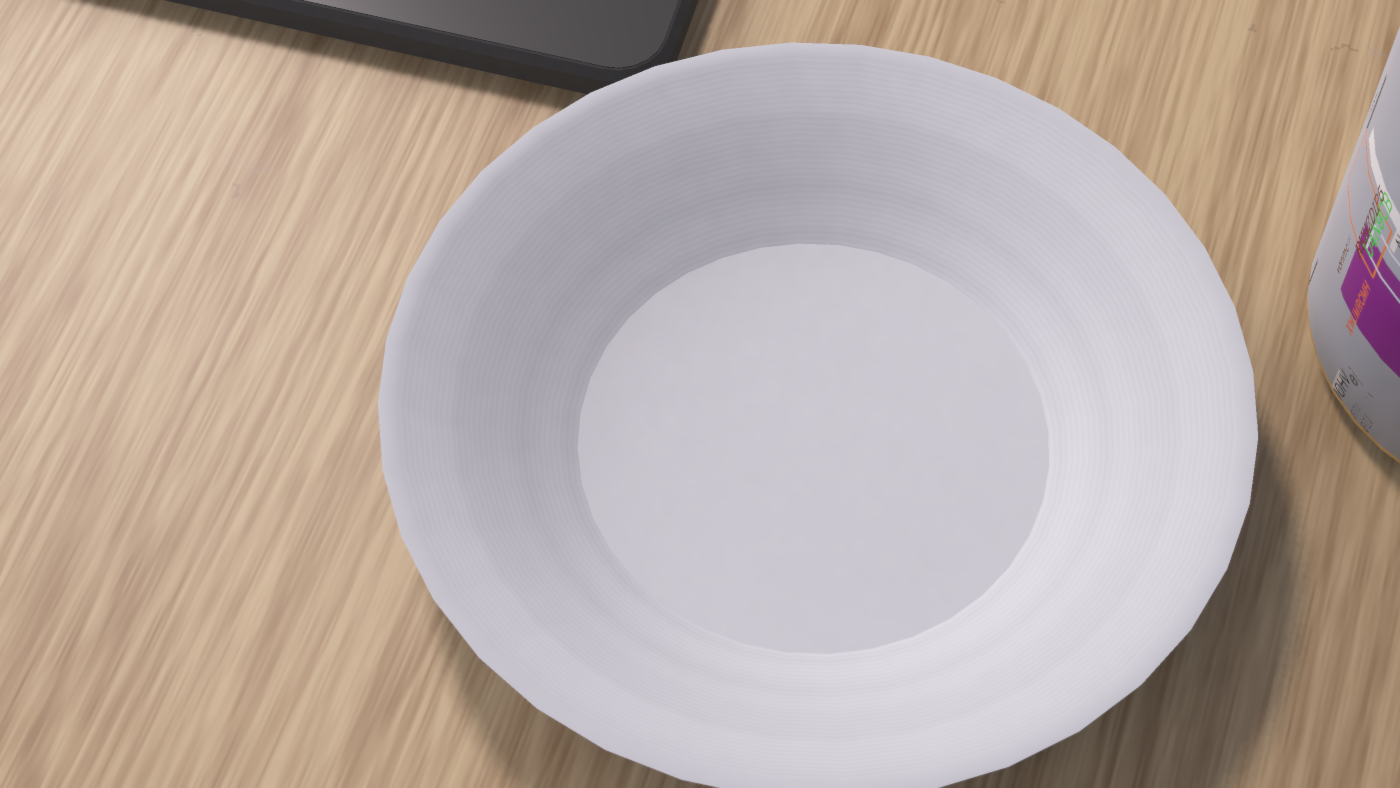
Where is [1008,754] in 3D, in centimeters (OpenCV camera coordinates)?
(4.5, 5.3, 36.5)

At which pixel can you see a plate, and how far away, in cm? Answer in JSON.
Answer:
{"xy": [817, 420], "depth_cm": 41.4}

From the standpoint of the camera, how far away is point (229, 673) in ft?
1.297

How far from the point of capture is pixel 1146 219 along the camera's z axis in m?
0.415

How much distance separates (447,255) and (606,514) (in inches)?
2.00

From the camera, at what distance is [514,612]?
382 millimetres

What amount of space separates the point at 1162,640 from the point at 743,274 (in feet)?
0.330

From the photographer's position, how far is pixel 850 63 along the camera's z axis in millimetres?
431

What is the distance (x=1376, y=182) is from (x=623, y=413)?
126 millimetres

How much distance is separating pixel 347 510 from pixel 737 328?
7.3 centimetres

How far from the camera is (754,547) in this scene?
1.317ft

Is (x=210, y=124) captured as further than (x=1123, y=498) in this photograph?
Yes

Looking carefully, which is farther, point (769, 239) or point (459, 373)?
point (769, 239)

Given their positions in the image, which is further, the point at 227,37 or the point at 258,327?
the point at 227,37

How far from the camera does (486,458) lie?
40.0 cm

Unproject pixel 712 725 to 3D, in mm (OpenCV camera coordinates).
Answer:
(2, 50, 373)

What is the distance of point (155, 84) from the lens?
45.6 centimetres

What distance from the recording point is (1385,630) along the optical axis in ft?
1.305
